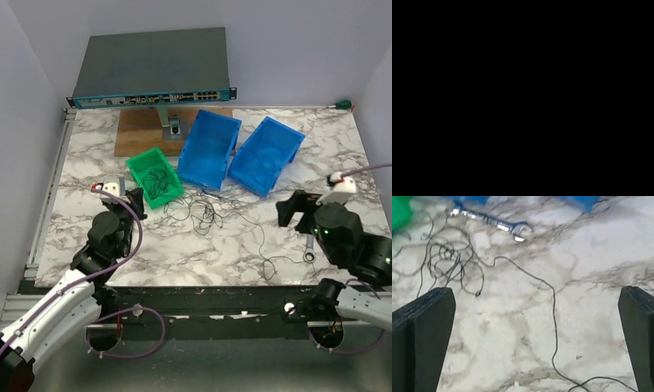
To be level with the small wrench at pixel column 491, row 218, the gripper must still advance 256mm.
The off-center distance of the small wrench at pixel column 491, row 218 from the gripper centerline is 76mm to the left.
